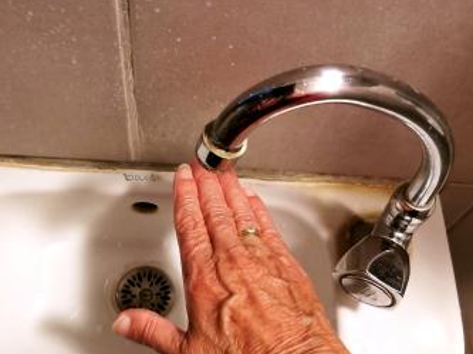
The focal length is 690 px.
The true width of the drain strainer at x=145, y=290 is 0.063m.
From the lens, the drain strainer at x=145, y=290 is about 0.760m away.
